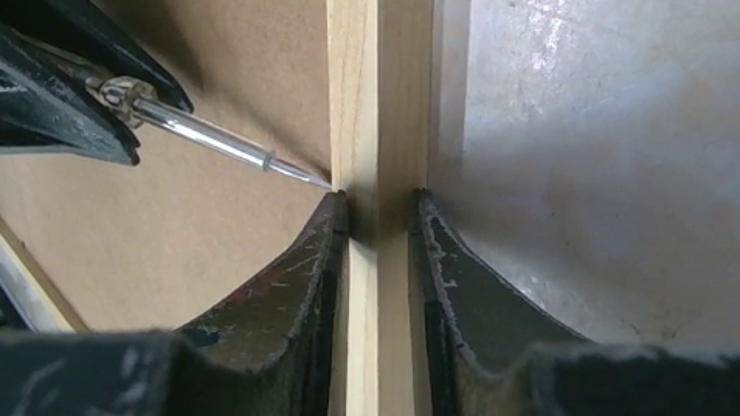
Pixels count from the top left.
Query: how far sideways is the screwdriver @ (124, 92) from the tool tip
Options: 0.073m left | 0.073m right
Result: 0.073m left
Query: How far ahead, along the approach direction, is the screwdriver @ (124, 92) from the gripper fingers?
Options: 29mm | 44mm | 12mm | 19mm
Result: 44mm
